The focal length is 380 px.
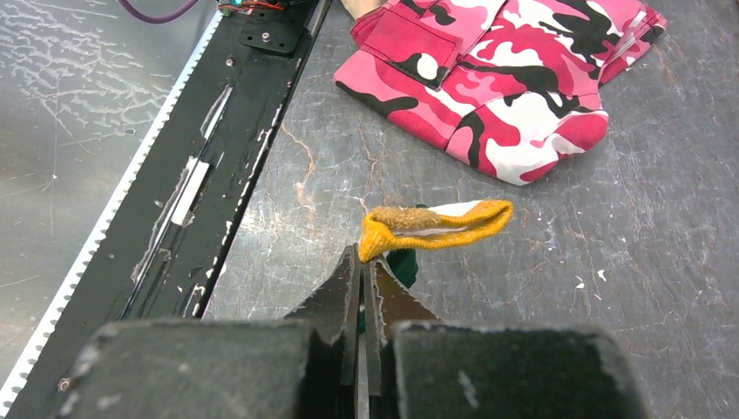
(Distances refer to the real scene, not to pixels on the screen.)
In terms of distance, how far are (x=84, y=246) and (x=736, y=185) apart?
0.665 m

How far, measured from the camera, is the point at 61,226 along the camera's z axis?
36.2cm

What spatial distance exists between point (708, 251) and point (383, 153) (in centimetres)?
33.7

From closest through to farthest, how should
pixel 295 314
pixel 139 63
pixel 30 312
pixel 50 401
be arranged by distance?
pixel 295 314, pixel 50 401, pixel 30 312, pixel 139 63

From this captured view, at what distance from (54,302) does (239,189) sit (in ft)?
0.619

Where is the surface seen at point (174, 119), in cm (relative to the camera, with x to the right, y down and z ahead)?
(-21.0, -10.0, 40.8)

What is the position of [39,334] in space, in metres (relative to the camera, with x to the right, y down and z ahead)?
(-0.285, 0.108, 0.325)

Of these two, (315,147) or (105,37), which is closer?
(315,147)

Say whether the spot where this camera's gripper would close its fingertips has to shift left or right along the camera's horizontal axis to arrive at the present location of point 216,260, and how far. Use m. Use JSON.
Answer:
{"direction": "left", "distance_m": 0.141}

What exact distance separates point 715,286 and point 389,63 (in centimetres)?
38.8

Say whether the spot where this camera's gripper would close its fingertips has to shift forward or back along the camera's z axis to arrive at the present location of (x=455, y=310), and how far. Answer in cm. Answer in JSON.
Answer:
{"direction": "forward", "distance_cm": 19.3}

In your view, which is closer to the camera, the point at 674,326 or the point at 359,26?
the point at 674,326

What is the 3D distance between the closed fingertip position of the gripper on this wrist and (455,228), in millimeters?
37

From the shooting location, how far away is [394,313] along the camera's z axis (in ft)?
0.268

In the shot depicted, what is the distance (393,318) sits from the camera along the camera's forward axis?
0.260 feet

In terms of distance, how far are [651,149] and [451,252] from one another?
0.260m

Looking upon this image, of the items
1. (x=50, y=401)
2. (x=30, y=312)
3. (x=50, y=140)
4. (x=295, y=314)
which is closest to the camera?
(x=295, y=314)

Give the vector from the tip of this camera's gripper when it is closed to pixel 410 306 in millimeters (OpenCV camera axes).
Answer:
(12, 5, -63)

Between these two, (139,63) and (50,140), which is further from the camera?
(139,63)

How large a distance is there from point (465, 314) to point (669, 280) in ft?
0.663

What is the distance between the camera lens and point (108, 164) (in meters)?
0.387

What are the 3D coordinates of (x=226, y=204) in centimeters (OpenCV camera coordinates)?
(-14.1, -0.6, 37.6)

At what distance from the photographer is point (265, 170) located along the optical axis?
0.392 metres

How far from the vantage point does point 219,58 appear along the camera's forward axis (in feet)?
1.446

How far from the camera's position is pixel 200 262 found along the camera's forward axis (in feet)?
1.160

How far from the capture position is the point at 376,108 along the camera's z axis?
0.404 metres

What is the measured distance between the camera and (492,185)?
1.280 ft
